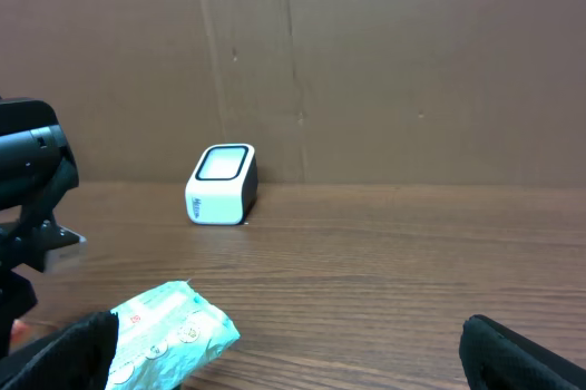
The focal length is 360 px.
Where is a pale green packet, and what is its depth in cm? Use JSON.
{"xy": [177, 332], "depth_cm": 21.5}
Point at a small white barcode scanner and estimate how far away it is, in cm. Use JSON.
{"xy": [222, 185], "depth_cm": 52.2}
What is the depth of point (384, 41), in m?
0.521
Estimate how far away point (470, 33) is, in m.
0.489
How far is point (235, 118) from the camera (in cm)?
63.7
